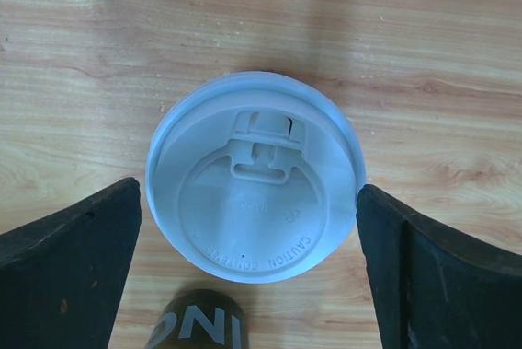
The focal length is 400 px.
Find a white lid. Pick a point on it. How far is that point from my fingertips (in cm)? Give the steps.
Where the fingertips would meet: at (247, 188), depth ≈ 14.9 cm
White lid: at (255, 165), depth ≈ 14.9 cm
Forward = object depth - fingertip depth = 14.9 - 14.9 = 0.0 cm
Right of the fingertips ≈ 0.3 cm
Down from the fingertips ≈ -0.9 cm
Distance = sqrt(forward^2 + right^2 + down^2) = sqrt(0.0^2 + 0.3^2 + (-0.9)^2) = 0.9 cm
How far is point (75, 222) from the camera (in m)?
0.100
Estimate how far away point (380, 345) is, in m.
0.309
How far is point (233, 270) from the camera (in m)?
0.163
